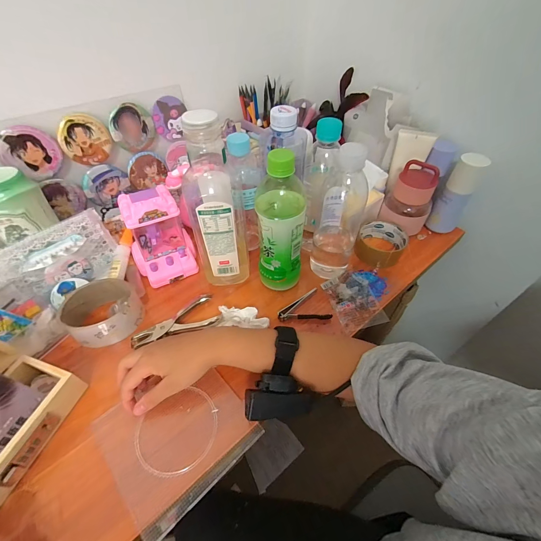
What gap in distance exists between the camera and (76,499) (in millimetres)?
279

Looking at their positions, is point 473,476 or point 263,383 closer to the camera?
point 473,476

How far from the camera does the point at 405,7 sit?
0.48 metres

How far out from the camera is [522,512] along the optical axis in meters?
0.16

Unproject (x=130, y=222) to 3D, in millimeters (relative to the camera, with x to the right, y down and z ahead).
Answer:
(-196, -67, 388)

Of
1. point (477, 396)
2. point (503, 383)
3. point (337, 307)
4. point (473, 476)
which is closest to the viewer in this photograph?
point (473, 476)

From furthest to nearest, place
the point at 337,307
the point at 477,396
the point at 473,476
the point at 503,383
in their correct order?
the point at 337,307 → the point at 503,383 → the point at 477,396 → the point at 473,476

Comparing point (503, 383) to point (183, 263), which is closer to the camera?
point (503, 383)

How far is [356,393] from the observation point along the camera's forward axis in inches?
12.09

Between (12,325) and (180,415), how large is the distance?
0.809ft

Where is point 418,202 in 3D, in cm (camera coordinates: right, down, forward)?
(24.5, -11.3, 45.9)

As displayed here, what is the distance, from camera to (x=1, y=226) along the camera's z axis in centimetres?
34.7

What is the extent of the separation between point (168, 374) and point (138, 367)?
0.113ft

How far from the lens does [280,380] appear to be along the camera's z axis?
0.995 feet

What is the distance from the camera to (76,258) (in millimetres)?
413

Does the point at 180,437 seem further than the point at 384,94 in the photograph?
No

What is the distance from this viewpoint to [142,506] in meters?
0.27

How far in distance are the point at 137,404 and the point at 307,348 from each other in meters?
0.20

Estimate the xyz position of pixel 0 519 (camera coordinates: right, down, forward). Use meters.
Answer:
(-0.261, 0.240, 0.268)

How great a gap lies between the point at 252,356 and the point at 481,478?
0.22 metres

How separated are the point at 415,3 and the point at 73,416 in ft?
2.62

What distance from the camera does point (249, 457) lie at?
0.87m

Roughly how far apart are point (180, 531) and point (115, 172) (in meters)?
0.66
